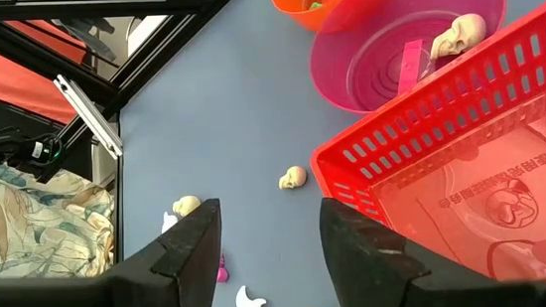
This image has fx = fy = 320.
If the picture stays fixed, which way must the frame move to put the skull near <464, 36> in the centre, right or left?
right
To spot the skull near <464, 36> near the beginning of an edge-to-edge sweep of the photo, should the sweep begin at the right or left edge?
right
